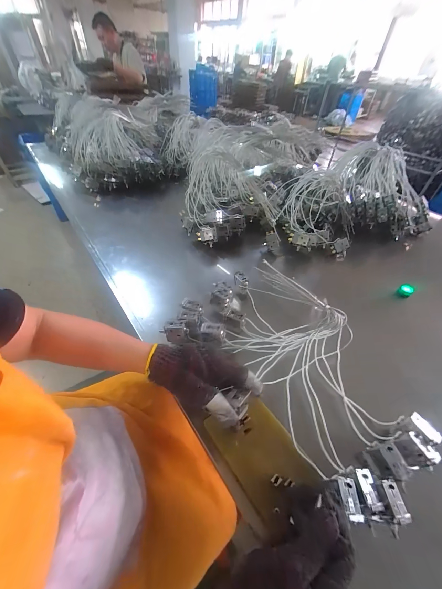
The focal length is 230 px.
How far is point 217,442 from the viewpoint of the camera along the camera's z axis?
35.0 cm

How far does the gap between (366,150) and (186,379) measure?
0.99 meters

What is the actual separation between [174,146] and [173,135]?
4.4cm

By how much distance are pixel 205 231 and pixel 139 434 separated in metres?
0.53

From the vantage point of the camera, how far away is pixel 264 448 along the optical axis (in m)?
0.34

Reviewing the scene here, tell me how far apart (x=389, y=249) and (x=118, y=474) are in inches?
38.04

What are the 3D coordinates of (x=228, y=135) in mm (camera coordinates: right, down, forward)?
(27, -558, 813)

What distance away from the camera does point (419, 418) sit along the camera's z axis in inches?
13.42

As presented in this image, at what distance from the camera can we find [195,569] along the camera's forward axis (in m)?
0.37

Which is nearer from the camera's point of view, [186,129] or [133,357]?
[133,357]

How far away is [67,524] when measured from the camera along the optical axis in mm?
236

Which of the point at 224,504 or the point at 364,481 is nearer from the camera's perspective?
the point at 364,481

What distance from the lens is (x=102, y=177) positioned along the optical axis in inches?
38.79

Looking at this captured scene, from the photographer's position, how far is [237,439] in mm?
353

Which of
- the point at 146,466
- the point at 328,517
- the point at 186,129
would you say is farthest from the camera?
the point at 186,129

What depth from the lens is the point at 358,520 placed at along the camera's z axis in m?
0.26

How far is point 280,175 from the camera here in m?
0.92

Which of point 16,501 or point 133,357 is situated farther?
point 133,357

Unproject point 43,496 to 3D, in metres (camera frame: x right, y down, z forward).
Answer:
(-0.157, 0.178, 0.204)

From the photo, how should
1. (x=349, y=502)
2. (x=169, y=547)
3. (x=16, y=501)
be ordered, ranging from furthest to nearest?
(x=169, y=547) → (x=349, y=502) → (x=16, y=501)

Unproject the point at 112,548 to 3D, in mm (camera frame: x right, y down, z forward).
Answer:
(-130, 303, 276)

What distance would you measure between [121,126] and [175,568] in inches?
57.09

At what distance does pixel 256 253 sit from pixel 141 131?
2.937 feet
